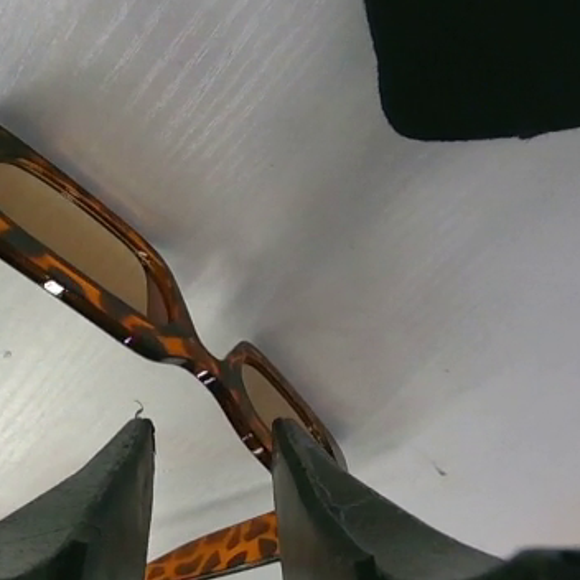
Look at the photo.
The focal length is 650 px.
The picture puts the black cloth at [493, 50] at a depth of 11.6 cm.
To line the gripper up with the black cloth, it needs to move 5.2 cm right.
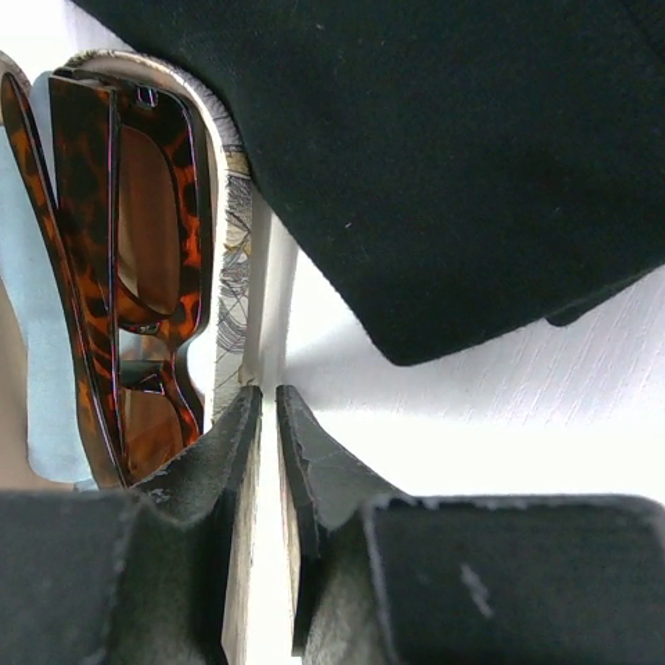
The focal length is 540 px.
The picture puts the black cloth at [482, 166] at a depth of 8.1 cm.
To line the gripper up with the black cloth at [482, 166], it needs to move 3.3 cm right.
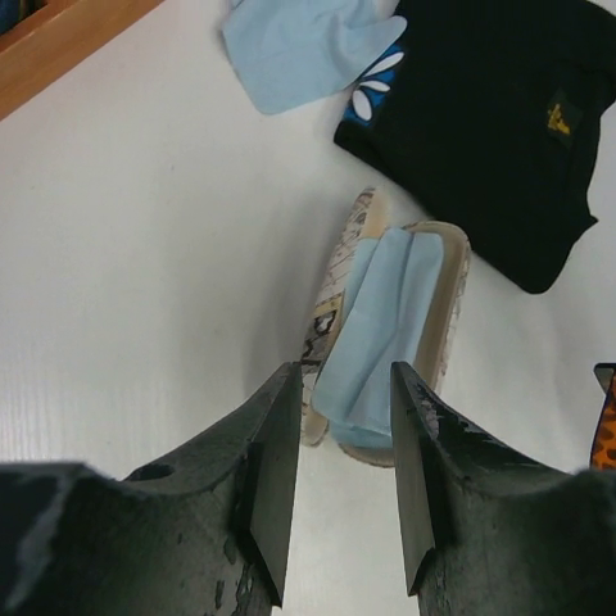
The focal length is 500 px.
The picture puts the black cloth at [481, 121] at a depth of 37.6 cm.
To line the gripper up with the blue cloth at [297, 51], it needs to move 3.2 cm left.
